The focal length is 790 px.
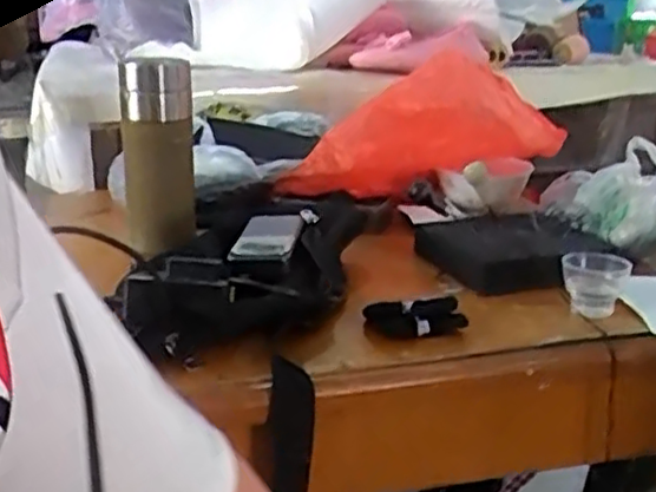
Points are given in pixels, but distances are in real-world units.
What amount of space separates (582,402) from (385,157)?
42.1 centimetres

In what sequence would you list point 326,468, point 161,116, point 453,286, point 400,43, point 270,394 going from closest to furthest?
point 270,394 → point 326,468 → point 453,286 → point 161,116 → point 400,43

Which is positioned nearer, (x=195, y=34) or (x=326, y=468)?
(x=326, y=468)

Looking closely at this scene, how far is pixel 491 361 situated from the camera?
0.591 m

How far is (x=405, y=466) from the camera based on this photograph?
62.1 cm

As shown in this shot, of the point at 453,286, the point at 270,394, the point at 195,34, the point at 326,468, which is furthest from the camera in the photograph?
the point at 195,34

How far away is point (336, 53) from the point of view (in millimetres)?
1252

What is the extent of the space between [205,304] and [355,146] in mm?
384

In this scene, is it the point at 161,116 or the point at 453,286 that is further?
the point at 161,116

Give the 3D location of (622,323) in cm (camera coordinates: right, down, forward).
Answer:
(25.3, 6.7, 67.0)

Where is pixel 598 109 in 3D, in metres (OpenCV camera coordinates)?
(0.428, -0.217, 1.235)

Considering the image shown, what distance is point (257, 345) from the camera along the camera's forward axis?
1.868ft

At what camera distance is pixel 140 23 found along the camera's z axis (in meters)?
1.345

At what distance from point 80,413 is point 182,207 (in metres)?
0.557

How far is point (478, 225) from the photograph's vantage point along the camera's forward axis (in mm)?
778

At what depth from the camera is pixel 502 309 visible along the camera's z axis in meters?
0.644

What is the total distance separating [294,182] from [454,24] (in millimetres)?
399

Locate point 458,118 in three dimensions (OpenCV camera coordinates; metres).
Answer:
(0.150, -0.147, 0.907)

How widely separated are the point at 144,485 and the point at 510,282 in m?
0.459

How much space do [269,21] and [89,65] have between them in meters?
0.367

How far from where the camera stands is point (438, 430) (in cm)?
60.6

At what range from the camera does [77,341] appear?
0.273m
